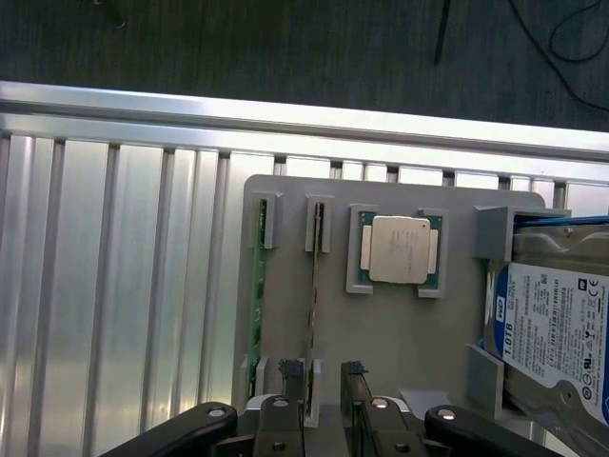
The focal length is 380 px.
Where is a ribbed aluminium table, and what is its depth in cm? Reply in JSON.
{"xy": [115, 286], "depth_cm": 26.5}
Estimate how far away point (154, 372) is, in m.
0.265
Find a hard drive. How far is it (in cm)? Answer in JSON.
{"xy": [556, 329], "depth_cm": 18.0}
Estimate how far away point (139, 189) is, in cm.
26.6
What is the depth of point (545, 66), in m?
1.136
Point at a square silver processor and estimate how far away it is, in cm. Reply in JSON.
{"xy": [400, 249], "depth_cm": 24.3}
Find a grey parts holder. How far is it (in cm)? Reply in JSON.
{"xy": [400, 333], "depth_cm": 25.6}
